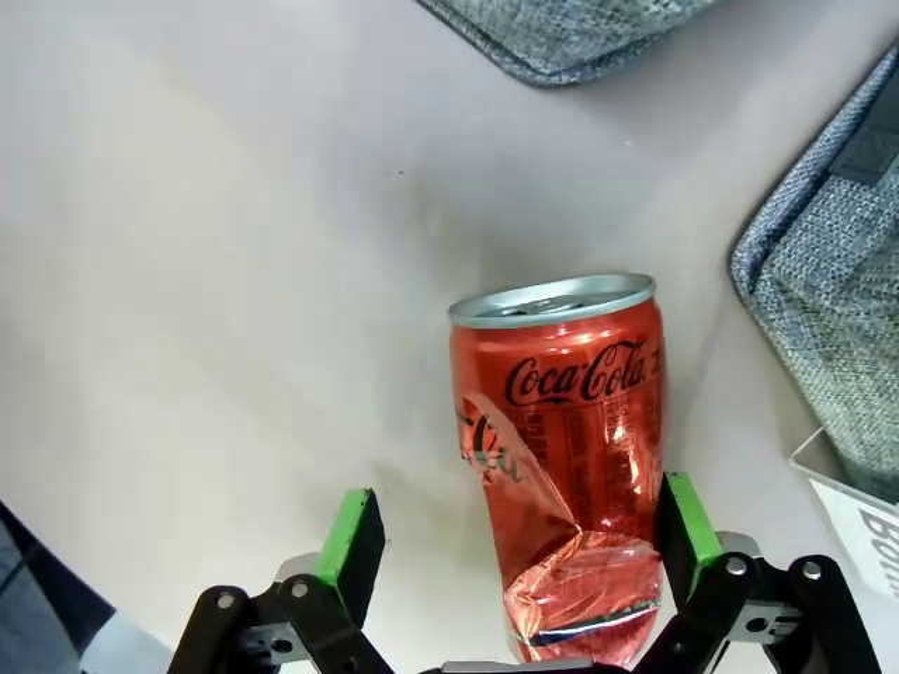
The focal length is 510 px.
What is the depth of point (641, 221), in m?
0.137
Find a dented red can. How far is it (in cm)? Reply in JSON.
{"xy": [562, 437], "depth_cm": 10.7}
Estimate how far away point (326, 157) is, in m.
0.132
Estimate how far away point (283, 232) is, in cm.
14.0
